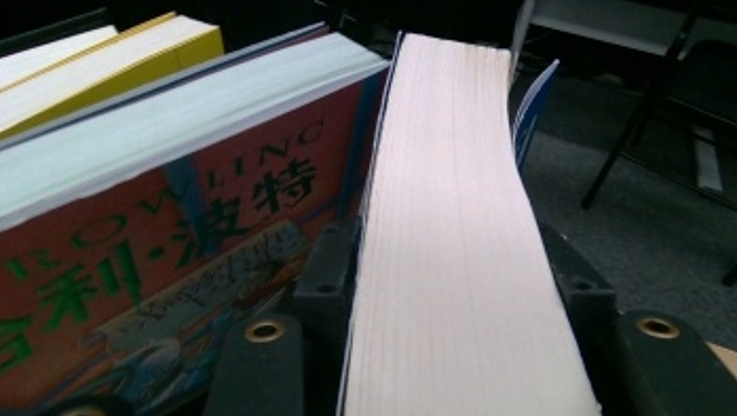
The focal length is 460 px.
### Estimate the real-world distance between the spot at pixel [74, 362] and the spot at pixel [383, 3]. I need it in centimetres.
193.4 centimetres

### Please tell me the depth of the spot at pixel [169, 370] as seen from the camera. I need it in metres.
0.180 metres

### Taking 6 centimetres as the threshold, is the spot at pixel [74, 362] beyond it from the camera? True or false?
true

